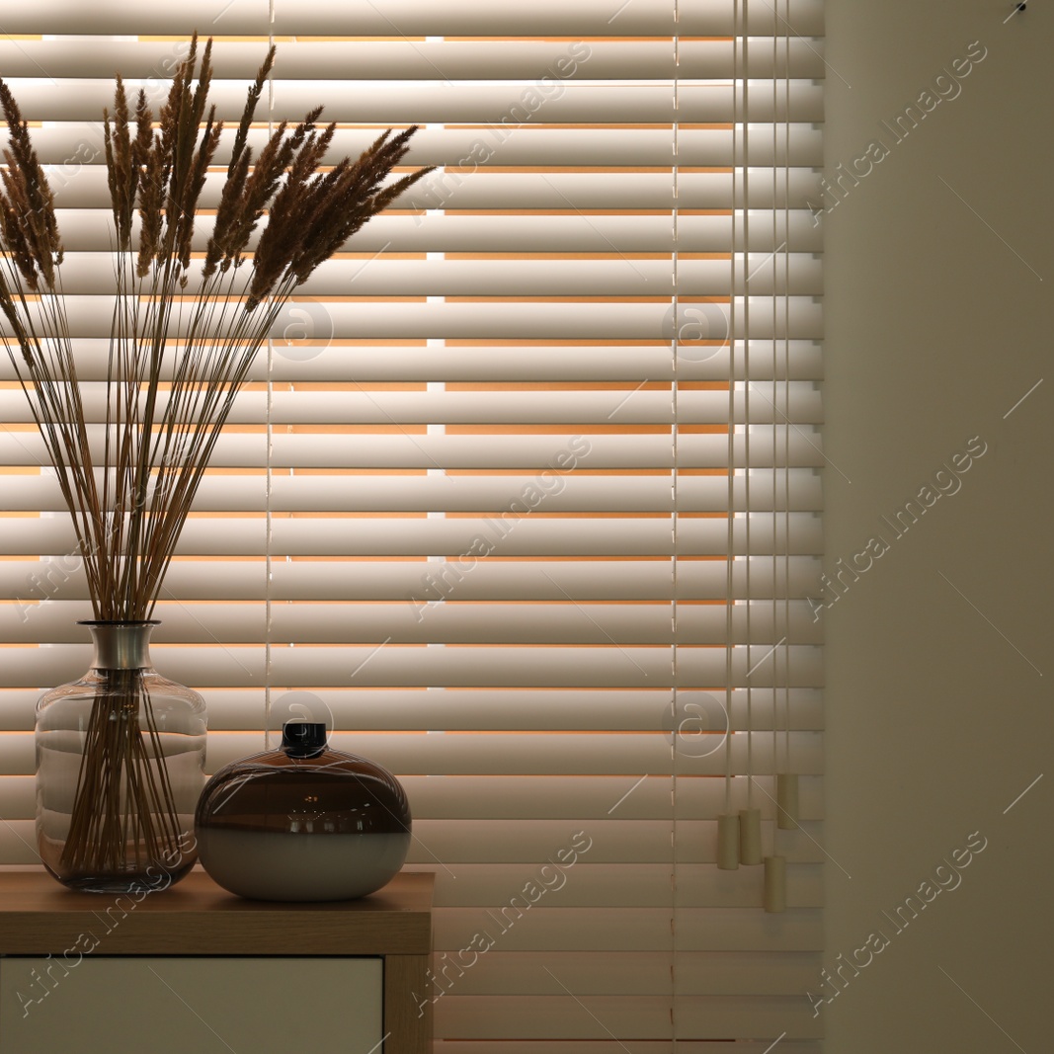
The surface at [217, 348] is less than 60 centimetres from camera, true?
no

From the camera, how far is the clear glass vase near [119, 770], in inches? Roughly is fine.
about 52 inches

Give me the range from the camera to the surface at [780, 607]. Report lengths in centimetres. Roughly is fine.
about 150 centimetres

